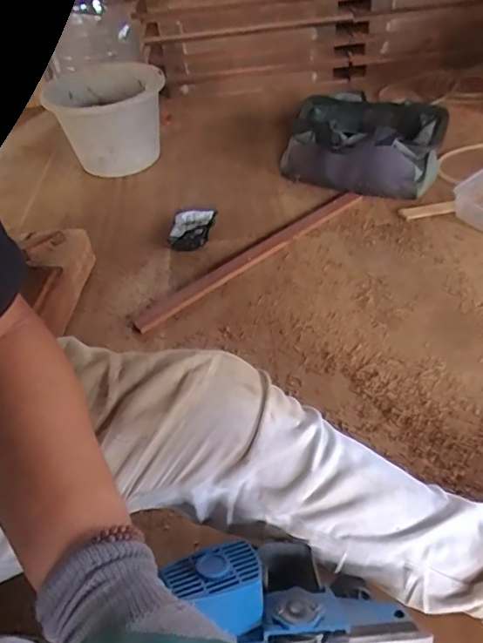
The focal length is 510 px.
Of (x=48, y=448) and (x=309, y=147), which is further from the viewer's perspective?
(x=309, y=147)

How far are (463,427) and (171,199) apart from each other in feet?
2.410

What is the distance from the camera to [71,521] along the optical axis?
0.941 feet

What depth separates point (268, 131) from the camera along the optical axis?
1231 mm

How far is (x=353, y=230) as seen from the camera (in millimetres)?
969

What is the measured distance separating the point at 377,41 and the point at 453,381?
1.002 metres

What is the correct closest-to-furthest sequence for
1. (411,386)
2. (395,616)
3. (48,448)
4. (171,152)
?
1. (48,448)
2. (395,616)
3. (411,386)
4. (171,152)

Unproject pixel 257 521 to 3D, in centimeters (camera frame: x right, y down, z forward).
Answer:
(1.6, 19.5, 49.7)

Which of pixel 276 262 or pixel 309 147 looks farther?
pixel 309 147

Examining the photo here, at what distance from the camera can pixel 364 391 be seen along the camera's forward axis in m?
0.704

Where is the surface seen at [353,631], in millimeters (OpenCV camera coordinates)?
(89, 246, 404)

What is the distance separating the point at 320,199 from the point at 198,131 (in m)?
0.466

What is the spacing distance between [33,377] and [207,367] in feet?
0.583

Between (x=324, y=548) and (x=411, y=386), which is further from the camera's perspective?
(x=411, y=386)

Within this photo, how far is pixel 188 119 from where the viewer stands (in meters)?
1.378

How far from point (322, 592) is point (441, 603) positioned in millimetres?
120

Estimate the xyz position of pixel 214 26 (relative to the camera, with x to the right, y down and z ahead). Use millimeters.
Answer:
(-68, -750, 1295)

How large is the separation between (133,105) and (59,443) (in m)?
0.908

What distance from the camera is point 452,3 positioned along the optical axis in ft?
4.114

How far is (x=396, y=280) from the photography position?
2.824 ft

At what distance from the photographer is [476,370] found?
0.712m

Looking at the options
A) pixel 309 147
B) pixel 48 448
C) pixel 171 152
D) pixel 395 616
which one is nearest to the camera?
pixel 48 448

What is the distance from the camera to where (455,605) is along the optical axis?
1.519 feet
